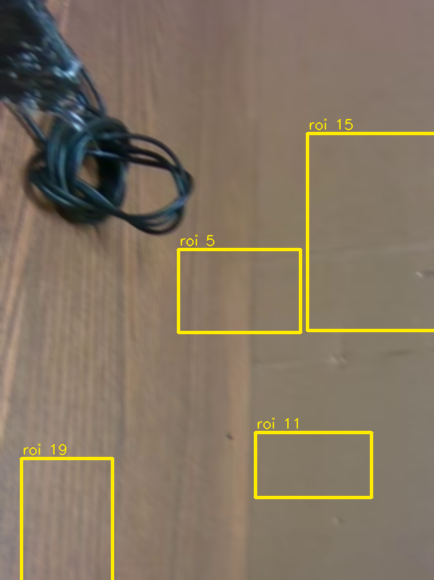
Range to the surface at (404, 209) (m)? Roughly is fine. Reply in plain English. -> From where the picture was taken, the surface at (404, 209) is about 0.64 meters away.
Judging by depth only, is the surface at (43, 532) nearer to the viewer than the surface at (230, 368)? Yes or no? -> yes
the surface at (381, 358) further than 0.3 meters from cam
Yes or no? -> yes
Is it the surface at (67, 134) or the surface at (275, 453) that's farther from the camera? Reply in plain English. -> Seen from the camera, of the surface at (67, 134) and the surface at (275, 453) the further one is the surface at (275, 453).
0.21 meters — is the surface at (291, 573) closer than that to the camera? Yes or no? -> no
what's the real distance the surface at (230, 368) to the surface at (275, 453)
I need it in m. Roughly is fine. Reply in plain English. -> The surface at (275, 453) lies at a distance from the surface at (230, 368) of about 0.12 meters.
